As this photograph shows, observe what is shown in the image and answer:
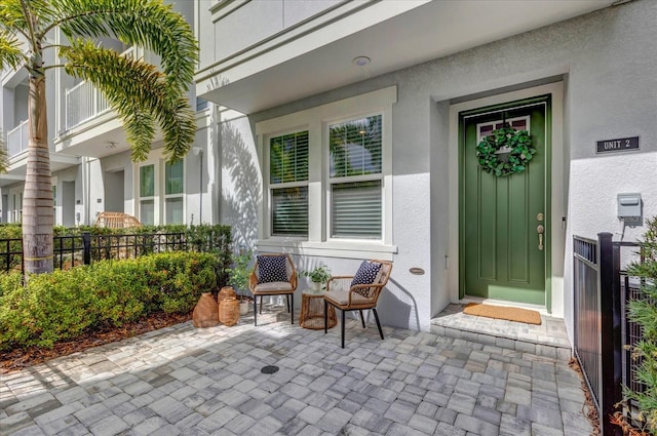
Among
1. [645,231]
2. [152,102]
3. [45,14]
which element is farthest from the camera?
[152,102]

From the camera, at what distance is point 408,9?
2.81 m

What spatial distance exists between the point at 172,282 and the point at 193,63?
3.29m

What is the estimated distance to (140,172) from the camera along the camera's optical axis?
8.13 metres

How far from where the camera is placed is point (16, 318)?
318 centimetres

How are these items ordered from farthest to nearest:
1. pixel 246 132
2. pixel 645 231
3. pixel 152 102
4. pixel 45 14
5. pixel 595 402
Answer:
1. pixel 246 132
2. pixel 152 102
3. pixel 45 14
4. pixel 645 231
5. pixel 595 402

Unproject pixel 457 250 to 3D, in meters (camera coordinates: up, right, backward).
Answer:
(-0.49, 1.91, -4.57)

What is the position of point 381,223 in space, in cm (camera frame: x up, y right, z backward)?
(-7, 76, -441)

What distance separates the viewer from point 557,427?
2.19m

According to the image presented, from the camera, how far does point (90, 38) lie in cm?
418

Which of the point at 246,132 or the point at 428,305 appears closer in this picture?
the point at 428,305

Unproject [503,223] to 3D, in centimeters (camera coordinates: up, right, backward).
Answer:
(-7, 243, -428)

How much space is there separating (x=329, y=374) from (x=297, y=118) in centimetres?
383

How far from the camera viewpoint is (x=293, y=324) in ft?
14.2

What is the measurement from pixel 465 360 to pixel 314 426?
5.96 ft

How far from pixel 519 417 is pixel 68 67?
20.3ft

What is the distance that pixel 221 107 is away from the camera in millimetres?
6184

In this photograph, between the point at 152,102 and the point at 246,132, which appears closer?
the point at 152,102

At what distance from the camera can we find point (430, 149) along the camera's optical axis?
3918mm

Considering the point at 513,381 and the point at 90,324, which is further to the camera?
the point at 90,324

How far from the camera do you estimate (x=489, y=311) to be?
162 inches

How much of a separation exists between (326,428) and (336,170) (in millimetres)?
3469

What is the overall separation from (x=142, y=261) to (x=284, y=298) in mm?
2239
